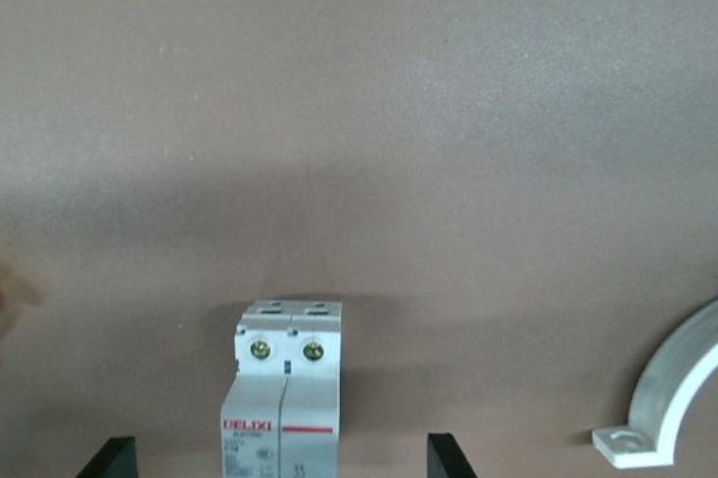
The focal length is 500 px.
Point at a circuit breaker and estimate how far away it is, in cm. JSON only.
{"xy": [281, 450], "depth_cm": 14.9}
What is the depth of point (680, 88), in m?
0.179
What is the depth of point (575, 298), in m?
0.198
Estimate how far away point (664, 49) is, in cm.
17.6
